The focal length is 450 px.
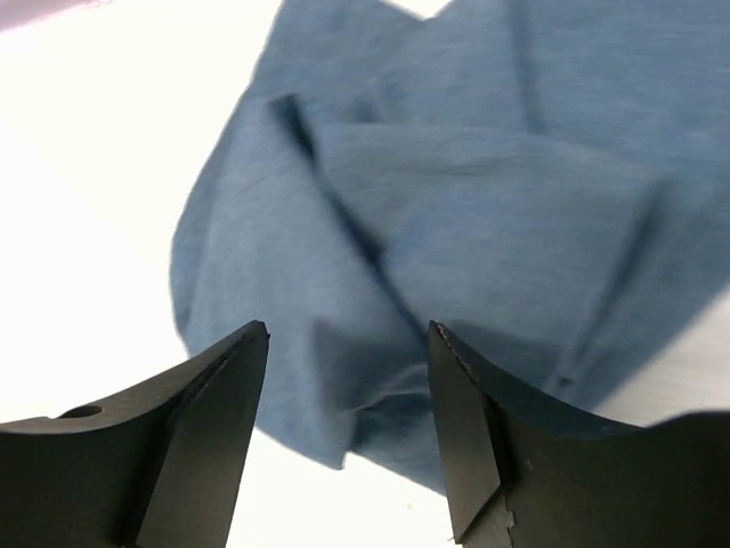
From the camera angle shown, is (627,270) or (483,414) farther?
(627,270)

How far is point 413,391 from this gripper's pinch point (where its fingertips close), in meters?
0.044

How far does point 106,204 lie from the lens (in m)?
0.299

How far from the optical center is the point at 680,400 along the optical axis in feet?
0.532

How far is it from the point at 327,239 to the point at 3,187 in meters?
0.344

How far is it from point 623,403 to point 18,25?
18.35 inches

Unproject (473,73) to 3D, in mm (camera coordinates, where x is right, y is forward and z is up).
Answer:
(45, 185, 86)

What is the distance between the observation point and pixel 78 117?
30.7cm

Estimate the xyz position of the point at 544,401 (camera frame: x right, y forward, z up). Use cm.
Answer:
(3.4, 8.3, -2.2)

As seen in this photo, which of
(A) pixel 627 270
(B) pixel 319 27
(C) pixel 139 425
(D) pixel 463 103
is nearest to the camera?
(C) pixel 139 425

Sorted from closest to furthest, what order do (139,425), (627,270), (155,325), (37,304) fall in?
(139,425) → (627,270) → (155,325) → (37,304)

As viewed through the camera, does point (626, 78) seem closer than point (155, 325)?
Yes

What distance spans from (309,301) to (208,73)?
6.53 inches

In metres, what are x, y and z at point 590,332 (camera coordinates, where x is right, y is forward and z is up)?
(0.077, 0.153, -0.018)

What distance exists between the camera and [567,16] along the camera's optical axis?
0.169m

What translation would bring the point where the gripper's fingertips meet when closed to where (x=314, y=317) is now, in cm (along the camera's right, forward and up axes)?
(-1.2, 1.4, 0.3)

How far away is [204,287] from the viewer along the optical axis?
0.667 ft

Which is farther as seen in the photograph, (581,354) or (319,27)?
(319,27)

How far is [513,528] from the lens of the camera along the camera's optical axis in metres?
0.070

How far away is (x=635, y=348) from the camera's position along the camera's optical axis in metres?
0.163

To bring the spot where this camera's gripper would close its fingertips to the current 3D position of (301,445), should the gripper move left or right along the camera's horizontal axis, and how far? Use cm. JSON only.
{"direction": "left", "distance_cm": 2.2}

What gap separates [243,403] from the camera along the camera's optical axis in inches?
4.64

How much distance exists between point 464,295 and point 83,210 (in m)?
0.285

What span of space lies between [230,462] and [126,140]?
0.255 meters

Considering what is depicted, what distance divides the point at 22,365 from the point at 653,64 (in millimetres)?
466

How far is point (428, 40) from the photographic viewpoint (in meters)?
0.193

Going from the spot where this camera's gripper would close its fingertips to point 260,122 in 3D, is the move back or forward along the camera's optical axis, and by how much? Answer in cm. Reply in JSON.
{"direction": "forward", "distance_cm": 4.5}
